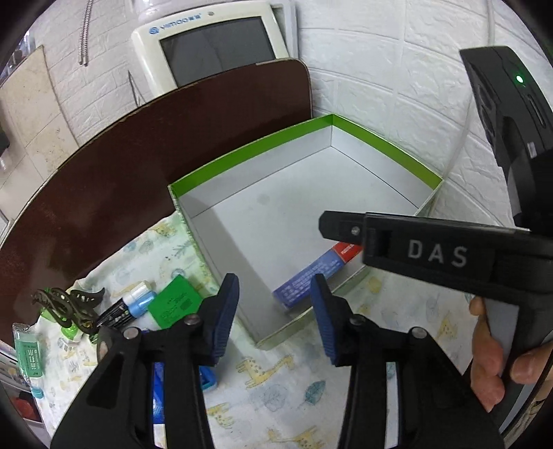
> whats closer to the camera the giraffe-print cloth at <270, 376> or point <380, 239>
Answer in JSON.
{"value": "point <380, 239>"}
> In this picture, how far from the camera is point <178, 123> in centimetres? Answer in JSON.
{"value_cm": 20.3}
> how far is the giraffe-print cloth at <270, 376> from point <287, 161> in real life
In centimetres, please. Answer in JSON.
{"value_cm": 29.1}
> Determine the distance from point <123, 302> to point <220, 345>. In centimetres, please. Answer in JSON.
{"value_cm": 21.5}
> How much distance separates the camera from point <287, 161> in centimetres? Answer in JSON.
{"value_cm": 32.2}
> how far away is point <220, 345> from the camera in this shot
In centimetres, please. Answer in JSON.
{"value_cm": 7.3}
> Which is closer to where the photo was taken from, point <123, 302> or point <241, 143>? Answer in JSON.
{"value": "point <123, 302>"}
